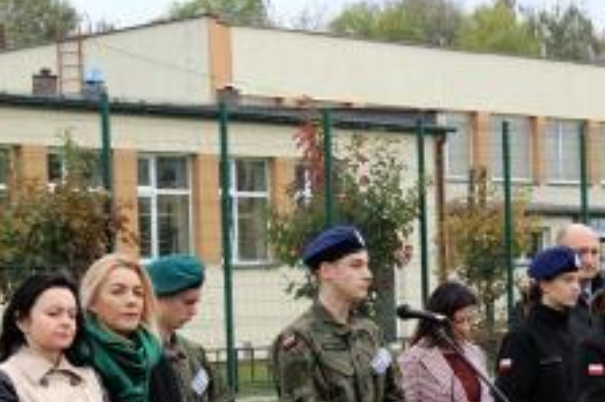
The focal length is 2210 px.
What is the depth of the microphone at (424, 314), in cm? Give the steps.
Edges: (395, 310), (446, 317)
Real size across the view ≈ 20.1 cm
Size in pixels = √((446 - 395)² + (317 - 310)²) = 51 px
Depth = focal length · real size / size in pixels = 2210 · 20.1 / 51 = 871.0 cm
